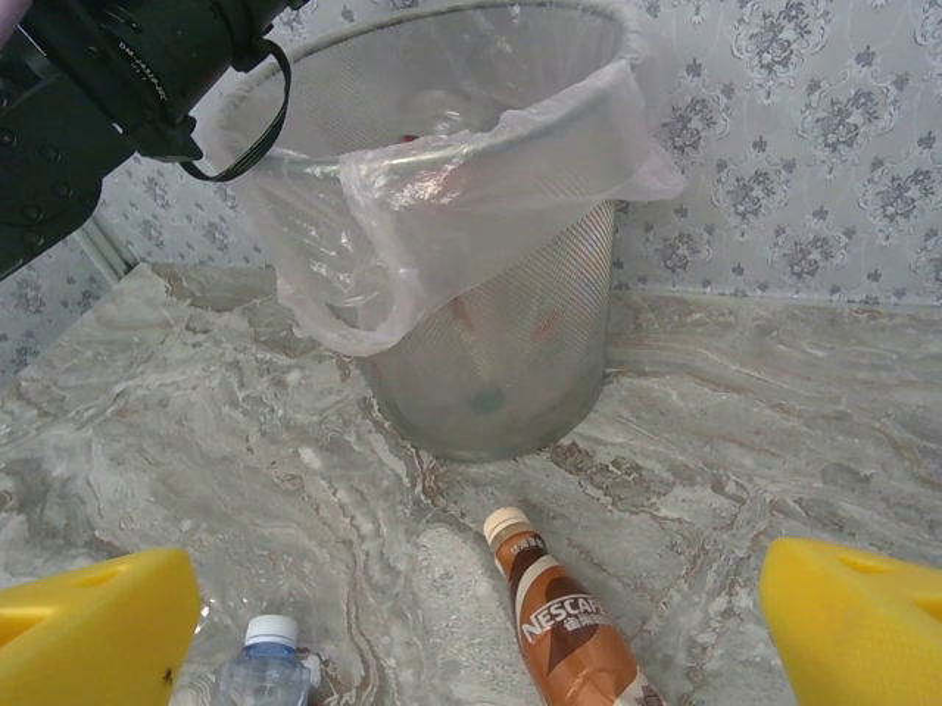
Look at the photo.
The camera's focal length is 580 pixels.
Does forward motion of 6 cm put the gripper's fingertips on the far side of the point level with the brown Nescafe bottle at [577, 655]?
no
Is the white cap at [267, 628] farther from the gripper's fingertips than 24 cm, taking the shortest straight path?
yes
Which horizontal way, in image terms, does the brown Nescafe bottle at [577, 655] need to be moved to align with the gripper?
left
